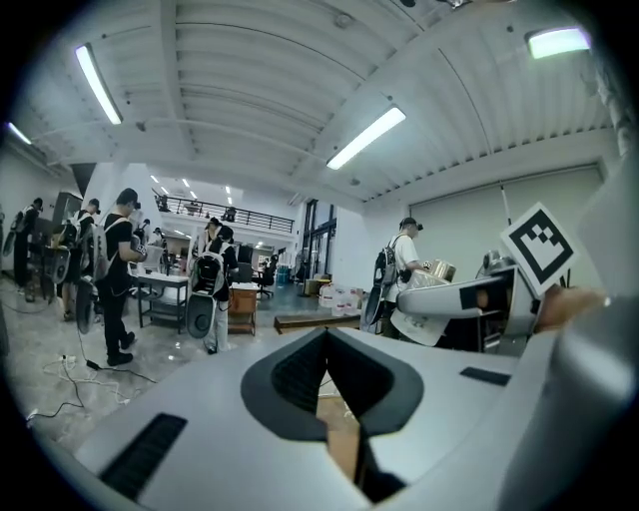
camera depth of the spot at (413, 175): 2.23 m
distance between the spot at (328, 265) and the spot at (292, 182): 3.24 m
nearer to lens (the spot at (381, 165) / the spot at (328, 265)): the spot at (381, 165)
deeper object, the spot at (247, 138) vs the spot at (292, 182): the spot at (292, 182)
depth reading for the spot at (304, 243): 5.79 m
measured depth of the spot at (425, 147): 1.57 m
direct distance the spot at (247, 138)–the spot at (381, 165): 2.11 m
